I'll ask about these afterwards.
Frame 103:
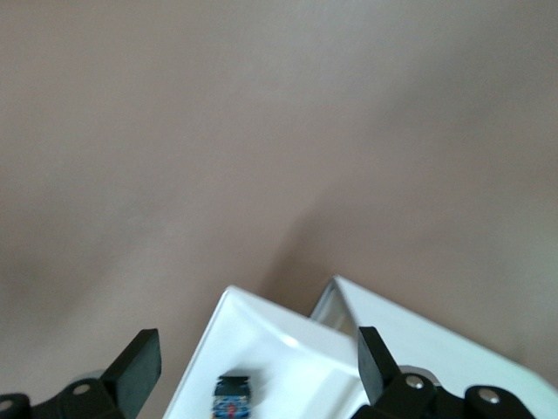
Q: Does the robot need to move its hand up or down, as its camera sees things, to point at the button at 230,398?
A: Down, as the camera sees it.
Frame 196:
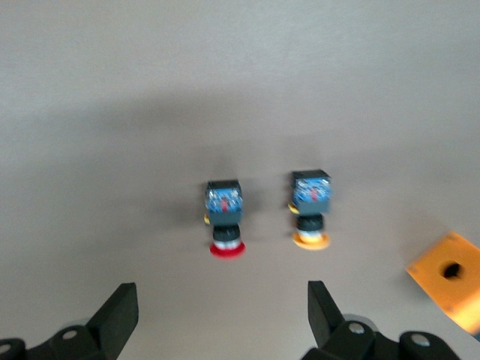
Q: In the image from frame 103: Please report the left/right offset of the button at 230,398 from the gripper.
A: Best guess: 3.6cm left.
